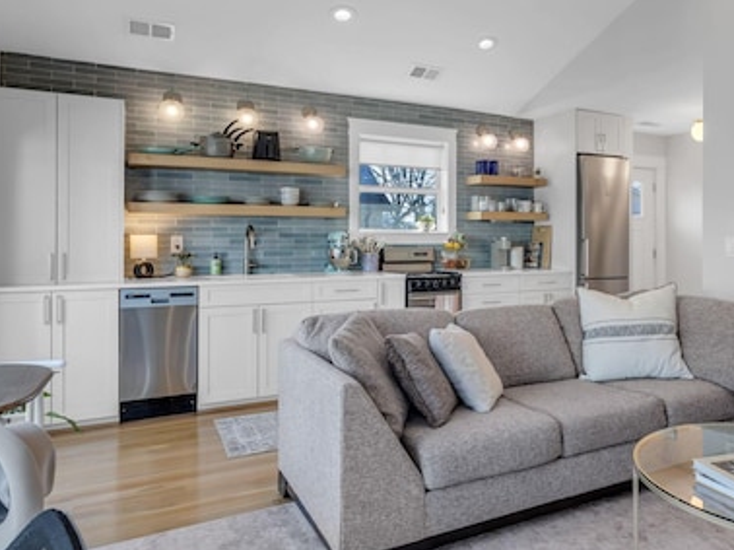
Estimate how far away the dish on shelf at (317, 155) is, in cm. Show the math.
Edge pixels: (296, 152), (333, 155)
Real size ≈ 30.6 cm
Apparent size = √((333 − 296)² + (155 − 152)²) = 37 px
Focal length ≈ 600 px
Distance = focal length × real size / apparent size = 600 × 30.6 / 37 = 496.2 cm
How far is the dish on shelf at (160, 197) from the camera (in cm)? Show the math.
Edge pixels: (134, 198), (180, 198)
Real size ≈ 33.6 cm
Apparent size = 180 − 134 = 46 px
Distance = focal length × real size / apparent size = 600 × 33.6 / 46 = 438.3 cm
